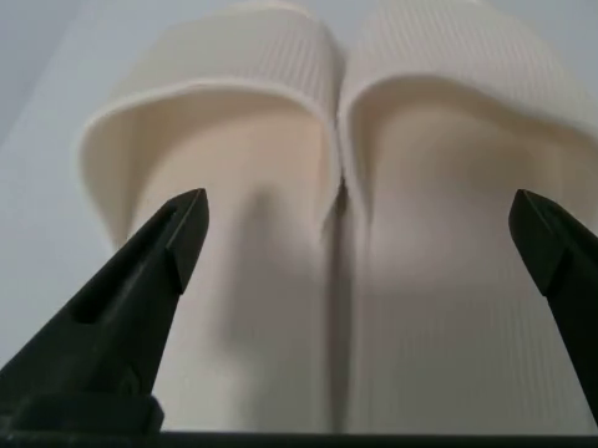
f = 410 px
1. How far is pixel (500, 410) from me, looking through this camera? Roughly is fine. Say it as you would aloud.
thirteen centimetres
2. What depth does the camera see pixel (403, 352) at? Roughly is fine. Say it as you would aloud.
fourteen centimetres
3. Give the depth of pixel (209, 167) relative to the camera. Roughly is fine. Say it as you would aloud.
seventeen centimetres
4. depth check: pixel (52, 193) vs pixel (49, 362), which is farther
pixel (52, 193)
